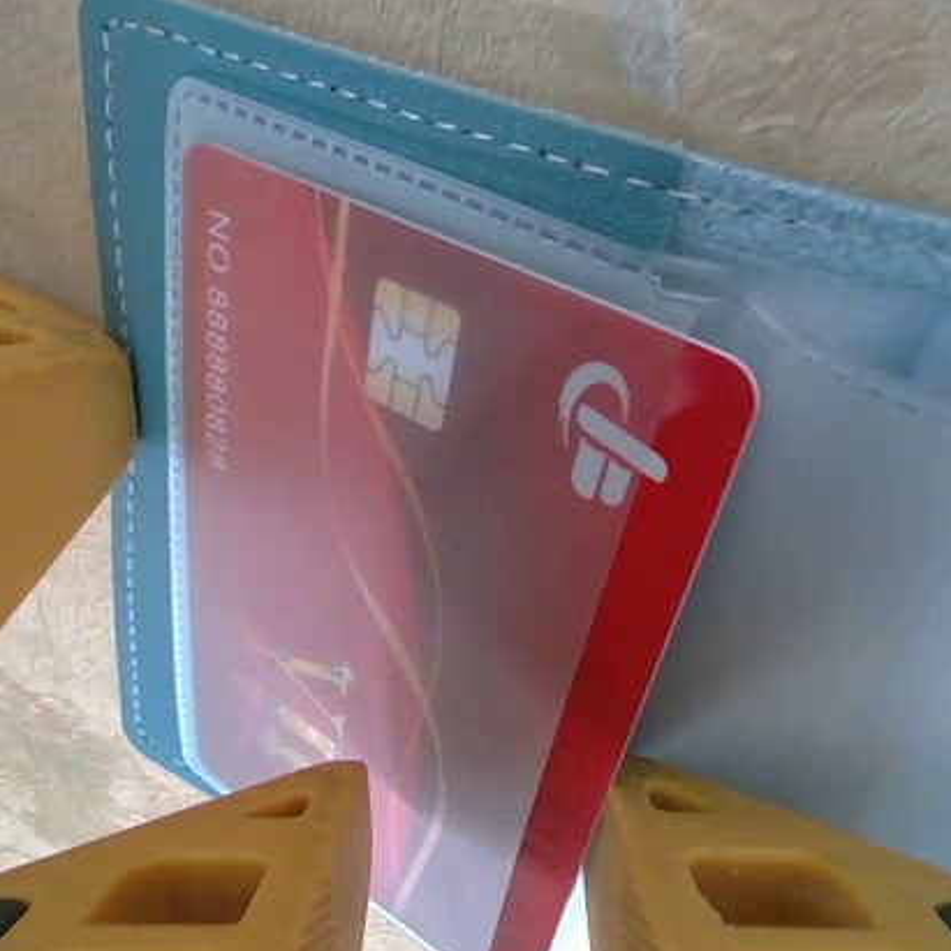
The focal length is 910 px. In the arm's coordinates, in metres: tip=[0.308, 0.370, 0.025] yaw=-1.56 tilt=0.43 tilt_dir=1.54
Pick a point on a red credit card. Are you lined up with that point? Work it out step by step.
Red credit card: at (436, 595)
Where the gripper would land: (484, 793)
Offset right in the image: about -0.006 m
Offset up in the image: about 0.022 m
Image right, in the arm's axes = (cos(yaw), sin(yaw)) = (cos(-1.56), sin(-1.56)) = (0.011, -1.000)
Image up, in the arm's axes = (-sin(yaw), cos(yaw)) = (1.000, 0.011)
Move = offset right * image right + offset up * image up = -0.006 * (0.011, -1.000) + 0.022 * (1.000, 0.011) = (0.022, 0.006) m
Target = tip + move = (0.308, 0.370) + (0.022, 0.006) = (0.330, 0.376) m
Distance to move = sqrt(0.022^2 + 0.006^2) = 0.023 m
Lined up (within 0.02 m)? 0.023 >= 0.02, so no
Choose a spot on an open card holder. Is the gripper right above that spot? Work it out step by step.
Open card holder: at (436, 116)
Where the gripper would land: (484, 793)
Offset right in the image: about -0.007 m
Offset up in the image: about 0.065 m
Image right, in the arm's axes = (cos(yaw), sin(yaw)) = (cos(-1.56), sin(-1.56)) = (0.011, -1.000)
Image up, in the arm's axes = (-sin(yaw), cos(yaw)) = (1.000, 0.011)
Move = offset right * image right + offset up * image up = -0.007 * (0.011, -1.000) + 0.065 * (1.000, 0.011) = (0.065, 0.008) m
Target = tip + move = (0.308, 0.370) + (0.065, 0.008) = (0.373, 0.378) m
Distance to move = sqrt(0.065^2 + 0.008^2) = 0.065 m
Lined up (within 0.02 m)? 0.065 >= 0.02, so no
